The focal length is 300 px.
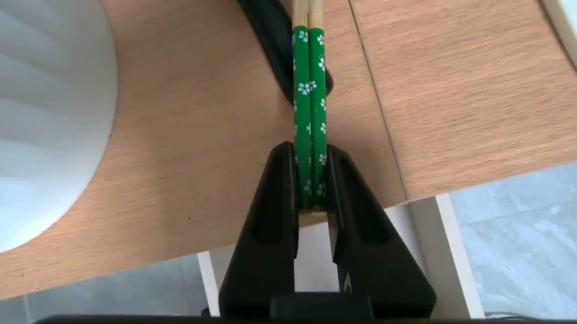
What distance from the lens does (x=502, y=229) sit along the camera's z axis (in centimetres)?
81.2

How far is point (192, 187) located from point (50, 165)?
6.6 centimetres

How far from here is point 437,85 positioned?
147mm

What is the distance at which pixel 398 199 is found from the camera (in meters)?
0.15

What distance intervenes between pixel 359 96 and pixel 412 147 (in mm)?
37

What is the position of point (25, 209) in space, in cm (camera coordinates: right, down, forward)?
(-12.4, 2.3, 13.9)

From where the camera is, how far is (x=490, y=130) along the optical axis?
0.14 m

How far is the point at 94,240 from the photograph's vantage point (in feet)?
0.52

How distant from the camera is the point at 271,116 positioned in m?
0.15

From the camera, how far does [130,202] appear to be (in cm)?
15.7

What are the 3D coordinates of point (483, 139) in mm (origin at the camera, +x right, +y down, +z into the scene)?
(96, -11, 144)

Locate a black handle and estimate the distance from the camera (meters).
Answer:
[270, 36], 0.152 meters

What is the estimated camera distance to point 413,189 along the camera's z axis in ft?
0.48

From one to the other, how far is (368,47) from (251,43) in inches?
2.43

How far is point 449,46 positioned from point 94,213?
20.6cm
